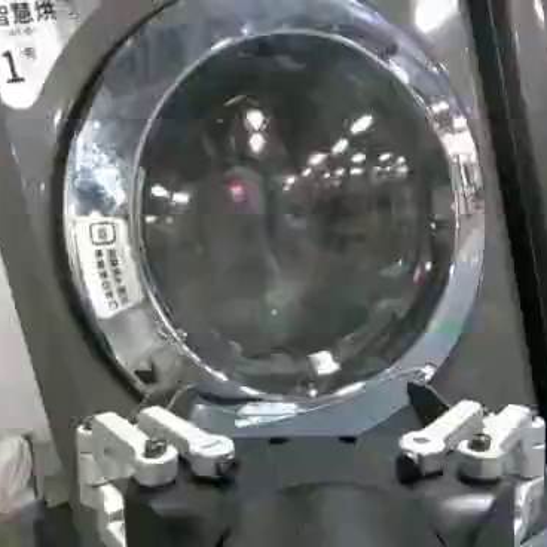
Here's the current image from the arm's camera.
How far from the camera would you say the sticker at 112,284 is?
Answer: 529 mm
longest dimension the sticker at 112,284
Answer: 103 mm
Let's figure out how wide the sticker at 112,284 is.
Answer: 49 mm
